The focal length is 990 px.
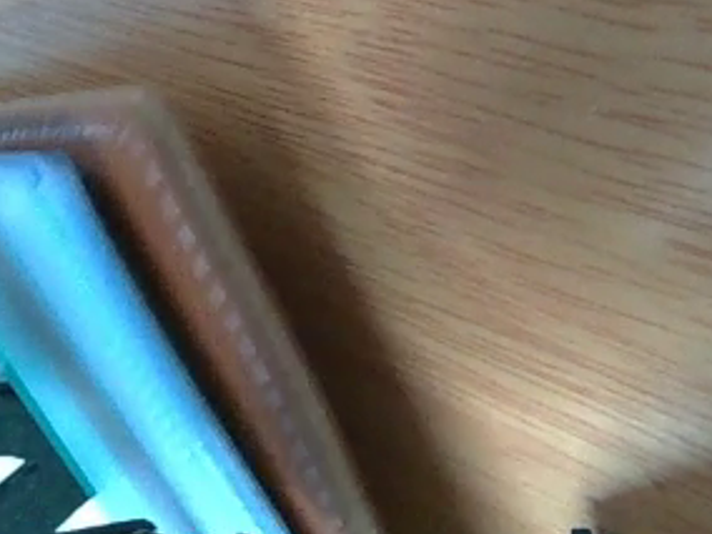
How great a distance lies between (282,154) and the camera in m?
0.09

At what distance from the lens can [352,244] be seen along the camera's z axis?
0.308 ft

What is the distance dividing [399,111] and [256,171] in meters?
0.02

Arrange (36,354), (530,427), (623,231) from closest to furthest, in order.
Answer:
1. (623,231)
2. (530,427)
3. (36,354)

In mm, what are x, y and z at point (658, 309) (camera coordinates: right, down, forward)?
(22, 3, 71)

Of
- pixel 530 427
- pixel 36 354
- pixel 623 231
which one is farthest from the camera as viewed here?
pixel 36 354

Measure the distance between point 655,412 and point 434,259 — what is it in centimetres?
2.3

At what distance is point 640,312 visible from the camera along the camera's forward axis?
7.3 cm

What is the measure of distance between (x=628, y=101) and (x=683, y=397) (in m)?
0.03

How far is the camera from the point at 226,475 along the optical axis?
0.10 meters

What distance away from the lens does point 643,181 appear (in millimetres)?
65

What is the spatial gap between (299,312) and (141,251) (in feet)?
0.07

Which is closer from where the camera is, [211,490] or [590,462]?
[590,462]

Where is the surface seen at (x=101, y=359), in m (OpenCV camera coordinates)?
(-0.028, 0.010, 0.111)

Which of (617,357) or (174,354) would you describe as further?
(174,354)

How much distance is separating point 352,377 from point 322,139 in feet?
0.10

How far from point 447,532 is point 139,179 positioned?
0.06 meters

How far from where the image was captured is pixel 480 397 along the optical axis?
0.09m

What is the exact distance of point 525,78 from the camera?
0.220ft

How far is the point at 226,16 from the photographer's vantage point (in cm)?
8.6

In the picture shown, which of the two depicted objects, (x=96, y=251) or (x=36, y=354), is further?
(x=36, y=354)

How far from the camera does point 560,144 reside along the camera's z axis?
0.07 metres

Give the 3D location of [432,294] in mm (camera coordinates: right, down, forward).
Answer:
(7, 2, 90)
